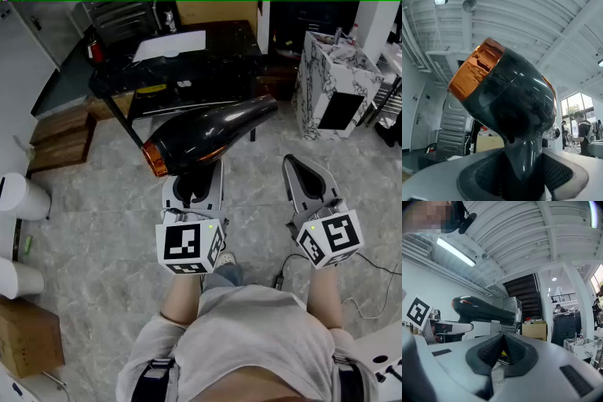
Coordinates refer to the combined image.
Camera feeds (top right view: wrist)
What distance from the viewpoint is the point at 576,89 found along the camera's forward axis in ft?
7.40

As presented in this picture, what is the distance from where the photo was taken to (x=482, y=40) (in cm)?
167.4

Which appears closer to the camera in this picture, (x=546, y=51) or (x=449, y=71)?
(x=546, y=51)

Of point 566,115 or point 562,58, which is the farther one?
point 566,115

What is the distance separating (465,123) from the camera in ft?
5.04

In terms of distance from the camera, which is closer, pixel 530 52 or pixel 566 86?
pixel 530 52

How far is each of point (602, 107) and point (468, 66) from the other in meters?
7.19

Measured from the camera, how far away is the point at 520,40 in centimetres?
155.2

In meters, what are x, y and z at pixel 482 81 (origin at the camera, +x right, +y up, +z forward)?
(-0.016, 0.016, 0.071)

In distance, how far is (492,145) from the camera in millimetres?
1209

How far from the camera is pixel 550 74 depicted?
199.6cm

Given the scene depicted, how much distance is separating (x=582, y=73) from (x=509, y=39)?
2350 mm

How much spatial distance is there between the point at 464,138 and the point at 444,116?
55.2 centimetres

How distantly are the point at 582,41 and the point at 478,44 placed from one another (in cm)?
226.5

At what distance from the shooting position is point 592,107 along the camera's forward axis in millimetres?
4083

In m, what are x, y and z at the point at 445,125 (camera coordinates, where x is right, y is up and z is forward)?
(-1.042, -0.427, 1.451)

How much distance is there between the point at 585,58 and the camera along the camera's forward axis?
4.645 ft
